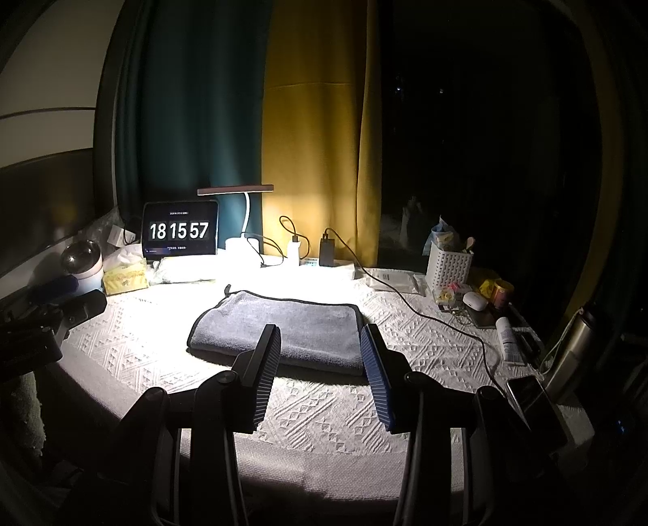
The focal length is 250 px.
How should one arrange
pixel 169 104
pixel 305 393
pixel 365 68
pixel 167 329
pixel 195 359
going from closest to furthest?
pixel 305 393
pixel 195 359
pixel 167 329
pixel 365 68
pixel 169 104

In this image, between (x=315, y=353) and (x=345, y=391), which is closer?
(x=345, y=391)

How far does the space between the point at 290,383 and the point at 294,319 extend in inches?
5.86

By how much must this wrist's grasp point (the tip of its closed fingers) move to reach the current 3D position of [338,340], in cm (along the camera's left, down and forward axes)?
(-2.9, 9.3, 28.1)

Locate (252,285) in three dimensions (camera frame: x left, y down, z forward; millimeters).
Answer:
(165, 50, 585)

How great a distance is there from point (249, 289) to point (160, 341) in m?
0.249

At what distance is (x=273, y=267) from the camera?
68.1 centimetres

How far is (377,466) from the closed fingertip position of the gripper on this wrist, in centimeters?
22.0

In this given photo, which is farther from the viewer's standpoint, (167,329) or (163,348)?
(167,329)

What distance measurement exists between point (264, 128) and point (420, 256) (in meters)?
0.565

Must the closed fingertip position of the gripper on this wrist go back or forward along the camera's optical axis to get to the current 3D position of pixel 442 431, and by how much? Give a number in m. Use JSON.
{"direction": "back", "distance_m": 0.077}

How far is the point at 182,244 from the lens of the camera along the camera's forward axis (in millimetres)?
641

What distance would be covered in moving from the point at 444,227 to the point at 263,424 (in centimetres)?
60.9

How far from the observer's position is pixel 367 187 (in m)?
0.593

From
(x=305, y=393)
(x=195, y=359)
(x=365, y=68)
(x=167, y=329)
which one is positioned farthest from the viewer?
(x=365, y=68)

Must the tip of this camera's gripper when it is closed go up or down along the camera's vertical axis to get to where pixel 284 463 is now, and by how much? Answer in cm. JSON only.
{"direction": "down", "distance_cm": 18.7}

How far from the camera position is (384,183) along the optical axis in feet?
2.054

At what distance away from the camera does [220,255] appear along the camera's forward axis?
0.673m

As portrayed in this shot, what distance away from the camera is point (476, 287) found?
22.92 inches

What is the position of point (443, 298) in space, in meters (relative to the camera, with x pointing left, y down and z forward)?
(-0.288, 0.081, 0.532)

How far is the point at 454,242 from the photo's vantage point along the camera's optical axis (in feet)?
1.870

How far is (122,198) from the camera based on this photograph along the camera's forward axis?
60.3 cm

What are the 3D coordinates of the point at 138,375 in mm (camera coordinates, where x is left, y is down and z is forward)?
(287, 175, 283)

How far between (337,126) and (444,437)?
0.615 metres

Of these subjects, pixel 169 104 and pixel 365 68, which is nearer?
pixel 365 68

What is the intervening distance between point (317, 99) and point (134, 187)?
2.099 ft

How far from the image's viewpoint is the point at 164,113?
550 millimetres
